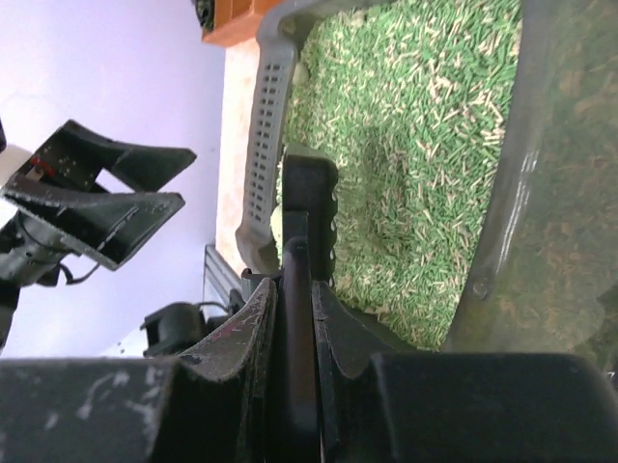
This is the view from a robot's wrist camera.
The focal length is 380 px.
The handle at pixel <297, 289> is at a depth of 0.13 meters.
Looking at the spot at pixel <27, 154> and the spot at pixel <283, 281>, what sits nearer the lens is the spot at pixel <283, 281>.
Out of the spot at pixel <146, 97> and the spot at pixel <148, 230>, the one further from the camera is the spot at pixel <146, 97>.
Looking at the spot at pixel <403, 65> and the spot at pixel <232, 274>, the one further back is the spot at pixel <232, 274>.
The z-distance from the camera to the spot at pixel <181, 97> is 0.73 meters.
